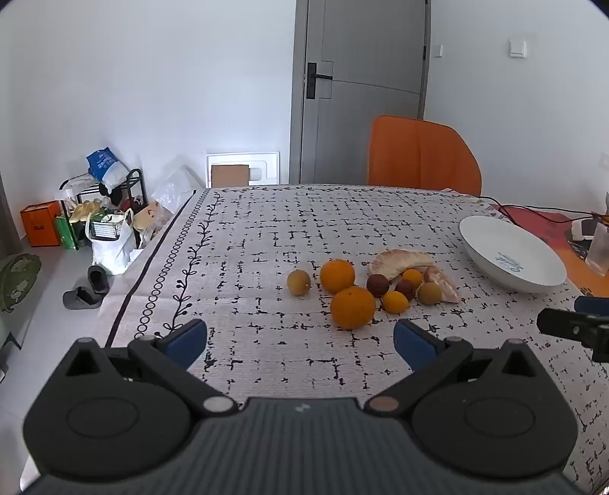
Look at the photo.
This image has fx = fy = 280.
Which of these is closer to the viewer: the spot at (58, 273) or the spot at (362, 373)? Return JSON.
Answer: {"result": "spot at (362, 373)"}
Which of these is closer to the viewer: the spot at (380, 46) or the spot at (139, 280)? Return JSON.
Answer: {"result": "spot at (139, 280)"}
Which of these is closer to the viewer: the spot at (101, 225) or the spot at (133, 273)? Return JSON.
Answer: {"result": "spot at (133, 273)"}
